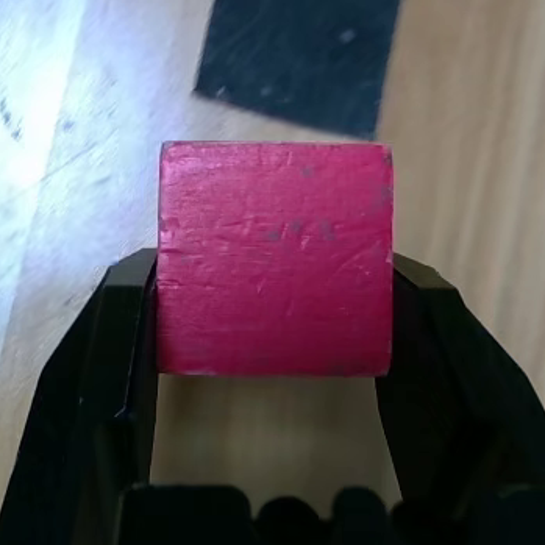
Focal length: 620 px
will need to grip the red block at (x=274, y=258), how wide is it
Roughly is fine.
Something like 4 centimeters.
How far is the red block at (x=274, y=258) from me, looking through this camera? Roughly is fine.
Approximately 11 centimeters.
